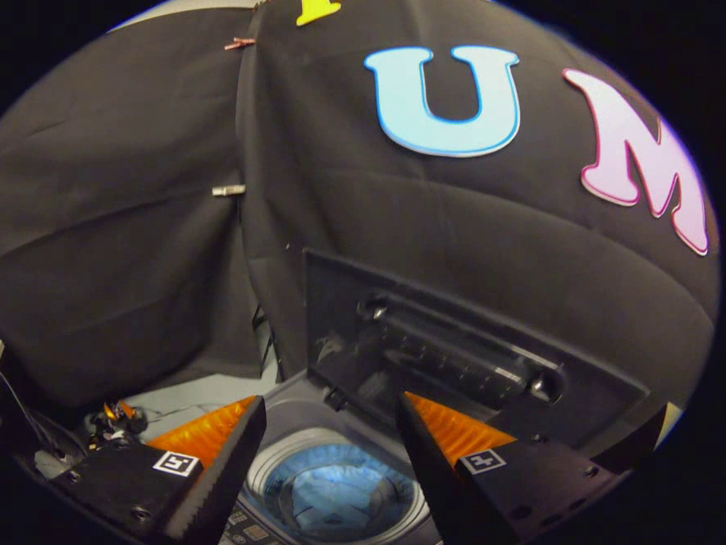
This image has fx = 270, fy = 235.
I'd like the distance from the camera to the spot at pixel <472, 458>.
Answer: 66 millimetres.
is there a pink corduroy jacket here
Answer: No.
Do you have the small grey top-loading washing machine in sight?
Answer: Yes.
